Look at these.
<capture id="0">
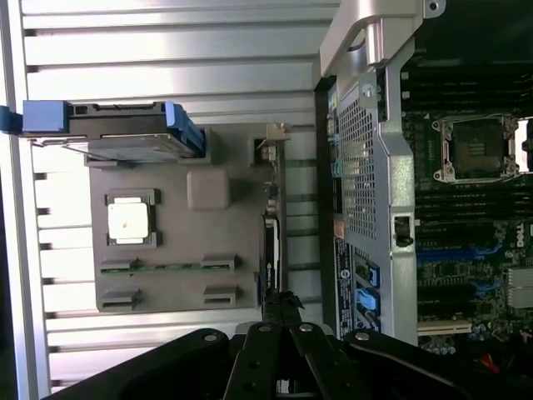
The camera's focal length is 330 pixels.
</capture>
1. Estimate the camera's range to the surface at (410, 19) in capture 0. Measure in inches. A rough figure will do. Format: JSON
{"result_in": 8}
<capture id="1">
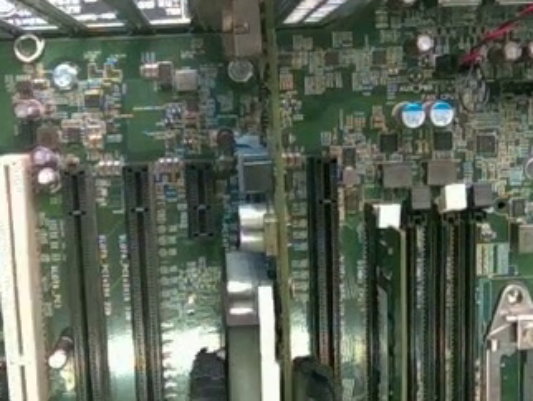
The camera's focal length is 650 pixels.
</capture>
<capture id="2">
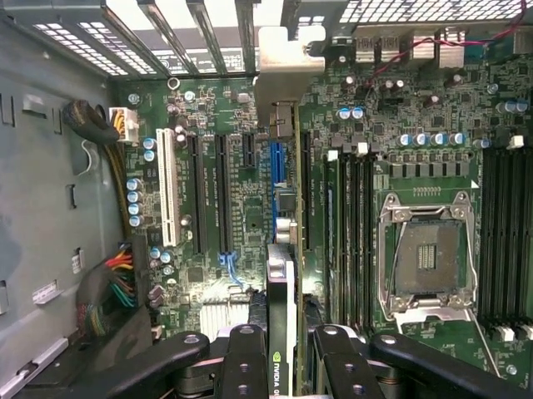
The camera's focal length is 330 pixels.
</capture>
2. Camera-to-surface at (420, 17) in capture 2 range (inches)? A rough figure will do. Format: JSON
{"result_in": 8}
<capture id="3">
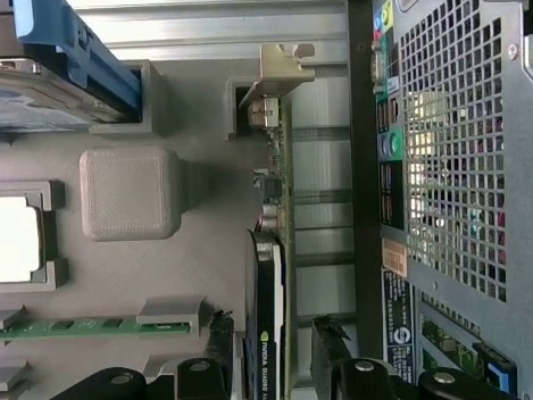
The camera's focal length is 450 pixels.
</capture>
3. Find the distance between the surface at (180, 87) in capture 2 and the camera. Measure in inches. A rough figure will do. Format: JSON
{"result_in": 10}
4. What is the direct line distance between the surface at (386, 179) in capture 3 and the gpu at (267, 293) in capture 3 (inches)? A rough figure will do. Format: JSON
{"result_in": 4}
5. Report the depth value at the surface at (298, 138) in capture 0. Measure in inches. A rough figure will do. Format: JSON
{"result_in": 15}
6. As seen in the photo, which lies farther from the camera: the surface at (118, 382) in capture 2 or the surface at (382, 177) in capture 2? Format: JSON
{"result": "surface at (382, 177) in capture 2"}
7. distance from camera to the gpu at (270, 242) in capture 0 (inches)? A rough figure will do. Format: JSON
{"result_in": 12}
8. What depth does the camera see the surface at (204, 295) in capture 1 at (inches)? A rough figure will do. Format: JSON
{"result_in": 9}
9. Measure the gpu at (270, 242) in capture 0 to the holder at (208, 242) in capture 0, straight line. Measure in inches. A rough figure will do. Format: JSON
{"result_in": 4}
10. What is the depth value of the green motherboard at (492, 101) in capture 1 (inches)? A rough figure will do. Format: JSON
{"result_in": 9}
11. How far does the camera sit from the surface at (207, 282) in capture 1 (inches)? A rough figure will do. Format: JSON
{"result_in": 9}
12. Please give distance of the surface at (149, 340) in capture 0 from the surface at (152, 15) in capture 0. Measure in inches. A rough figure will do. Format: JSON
{"result_in": 15}
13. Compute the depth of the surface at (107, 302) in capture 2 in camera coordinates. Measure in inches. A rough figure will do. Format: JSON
{"result_in": 8}
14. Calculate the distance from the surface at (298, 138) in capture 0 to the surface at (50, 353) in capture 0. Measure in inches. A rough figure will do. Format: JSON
{"result_in": 15}
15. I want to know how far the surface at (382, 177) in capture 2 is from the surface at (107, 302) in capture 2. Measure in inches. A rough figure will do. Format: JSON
{"result_in": 8}
